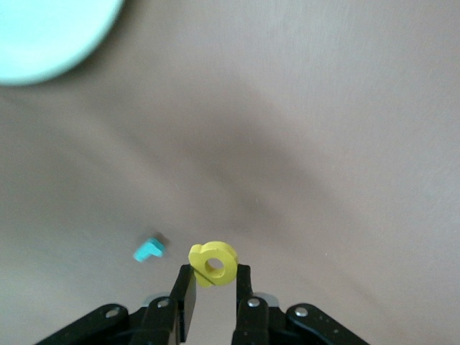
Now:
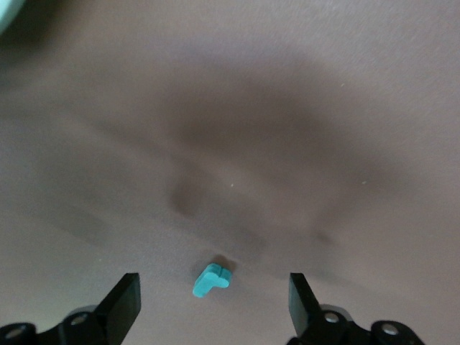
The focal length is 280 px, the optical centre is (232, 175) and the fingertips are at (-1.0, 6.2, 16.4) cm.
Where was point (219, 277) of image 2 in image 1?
[156, 248]
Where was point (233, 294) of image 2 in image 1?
[163, 262]
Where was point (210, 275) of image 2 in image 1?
[149, 245]
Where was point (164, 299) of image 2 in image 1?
[111, 259]
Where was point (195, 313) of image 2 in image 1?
[132, 273]
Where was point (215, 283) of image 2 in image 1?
[152, 252]
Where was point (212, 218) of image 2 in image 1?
[161, 203]
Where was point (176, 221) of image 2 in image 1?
[135, 202]
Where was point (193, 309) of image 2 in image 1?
[131, 270]
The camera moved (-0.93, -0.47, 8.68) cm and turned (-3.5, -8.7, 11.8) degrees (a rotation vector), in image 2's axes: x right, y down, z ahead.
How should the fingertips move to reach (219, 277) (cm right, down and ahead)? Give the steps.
Match in image 1: (156, 248)
Lens distortion: small
With the camera's turn undone = (156, 248) rotated by (3.5, 8.7, -11.8) degrees = (215, 238)
Parallax in y = 238 − 277 = -39 px
Pixels from centre = 238 − 175 = 63 px
Depth = (focal length × move down − pixels from centre × move ahead) / parallax = (280 × (-0.47) − 63 × 8.68) / (-39) = (-131.6 − 546.84) / (-39) = -678.44 / (-39) = 17.4 cm
Right of the camera = (x − centre x) × depth / focal length = (219 − 232) × 17.4 / 280 = -0.8 cm
Down from the camera = (y − centre y) × depth / focal length = (277 − 175) × 17.4 / 280 = 6.3 cm
Offset = (right, down, depth) − fingertips = (-0.8, 6.3, 17.4) − (-1.0, 6.2, 16.4) = (0.2, 0.1, 1.0) cm
Is that point where the fingertips would close? maybe
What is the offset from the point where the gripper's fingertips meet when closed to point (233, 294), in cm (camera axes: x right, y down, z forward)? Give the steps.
Match in image 1: (163, 262)
Lens distortion: small
With the camera's turn undone = (163, 262) rotated by (3.5, 8.7, -11.8) degrees = (224, 250)
Parallax in y = 250 − 294 = -44 px
Pixels from centre = 250 − 175 = 75 px
Depth = (focal length × move down − pixels from centre × move ahead) / parallax = (280 × (-0.47) − 75 × 8.68) / (-44) = (-131.6 − 651) / (-44) = -782.6 / (-44) = 17.8 cm
Right of the camera = (x − centre x) × depth / focal length = (233 − 232) × 17.8 / 280 = 0.1 cm
Down from the camera = (y − centre y) × depth / focal length = (294 − 175) × 17.8 / 280 = 7.6 cm
Offset = (right, down, depth) − fingertips = (0.1, 7.6, 17.8) − (-1.0, 6.2, 16.4) = (1.1, 1.4, 1.4) cm
Is that point where the fingertips would close? maybe
